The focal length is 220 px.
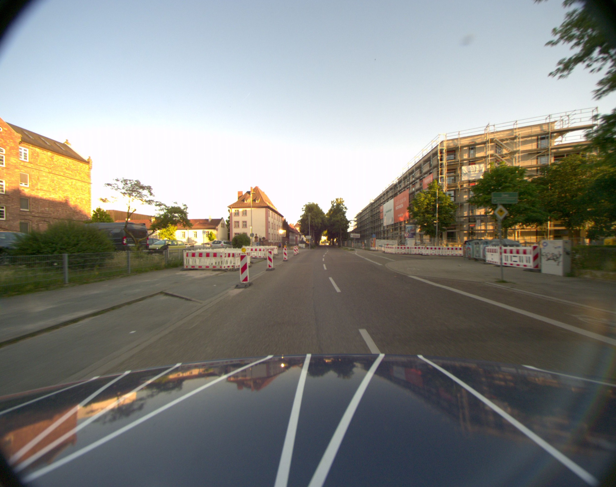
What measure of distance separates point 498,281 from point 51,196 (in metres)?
59.3

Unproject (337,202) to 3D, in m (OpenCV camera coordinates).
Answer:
(9.43, -14.37, 72.50)

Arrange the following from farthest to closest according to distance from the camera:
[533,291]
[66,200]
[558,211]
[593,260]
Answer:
1. [66,200]
2. [558,211]
3. [593,260]
4. [533,291]

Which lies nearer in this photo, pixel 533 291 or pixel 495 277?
pixel 533 291

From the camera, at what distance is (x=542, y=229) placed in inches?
1108

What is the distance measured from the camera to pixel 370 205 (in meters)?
74.4

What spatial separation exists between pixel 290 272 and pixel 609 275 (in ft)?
41.8

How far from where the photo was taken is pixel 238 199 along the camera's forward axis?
64717mm

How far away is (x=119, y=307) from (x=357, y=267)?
1143cm

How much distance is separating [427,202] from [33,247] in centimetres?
3245

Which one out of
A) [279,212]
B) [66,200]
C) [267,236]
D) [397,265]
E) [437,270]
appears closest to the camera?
[437,270]

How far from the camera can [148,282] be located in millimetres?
9166

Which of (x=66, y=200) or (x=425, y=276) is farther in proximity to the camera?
(x=66, y=200)

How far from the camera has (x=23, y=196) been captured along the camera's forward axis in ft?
110

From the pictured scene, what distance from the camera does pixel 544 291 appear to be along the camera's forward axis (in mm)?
6908

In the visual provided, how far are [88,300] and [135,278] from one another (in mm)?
4092

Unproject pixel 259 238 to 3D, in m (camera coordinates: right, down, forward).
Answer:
(-13.93, -2.21, 60.79)

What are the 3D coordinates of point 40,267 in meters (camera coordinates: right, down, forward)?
(-10.35, 0.83, 8.32)

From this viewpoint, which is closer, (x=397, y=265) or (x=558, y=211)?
(x=397, y=265)

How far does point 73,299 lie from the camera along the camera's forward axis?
6.52 m

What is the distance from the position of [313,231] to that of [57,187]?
5704 centimetres

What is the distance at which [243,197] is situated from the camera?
63.3 meters

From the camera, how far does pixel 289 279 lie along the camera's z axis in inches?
398
